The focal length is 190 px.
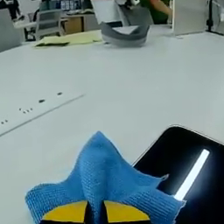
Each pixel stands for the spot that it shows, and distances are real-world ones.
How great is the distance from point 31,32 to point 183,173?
11.683ft

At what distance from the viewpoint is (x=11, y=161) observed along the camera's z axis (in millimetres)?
167

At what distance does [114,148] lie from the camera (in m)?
0.153

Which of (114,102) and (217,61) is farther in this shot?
(217,61)

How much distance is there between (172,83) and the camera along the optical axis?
1.100ft

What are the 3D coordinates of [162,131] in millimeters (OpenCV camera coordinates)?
(60, 23, 213)

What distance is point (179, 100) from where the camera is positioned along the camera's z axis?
0.280 meters

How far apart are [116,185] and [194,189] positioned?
0.227ft

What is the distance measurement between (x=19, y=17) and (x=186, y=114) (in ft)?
14.189

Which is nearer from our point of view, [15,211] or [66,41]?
[15,211]

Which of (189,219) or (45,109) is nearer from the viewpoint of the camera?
(189,219)

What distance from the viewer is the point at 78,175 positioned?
0.131 meters

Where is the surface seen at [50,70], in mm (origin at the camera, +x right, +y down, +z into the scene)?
(-140, -97, 403)

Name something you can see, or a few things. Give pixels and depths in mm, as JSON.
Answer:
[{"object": "broad white bench", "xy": [220, 81], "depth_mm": 359}]

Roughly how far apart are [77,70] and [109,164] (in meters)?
0.295

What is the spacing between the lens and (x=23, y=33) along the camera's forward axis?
2277 mm

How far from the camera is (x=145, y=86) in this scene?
321 millimetres

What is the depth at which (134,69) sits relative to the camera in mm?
399
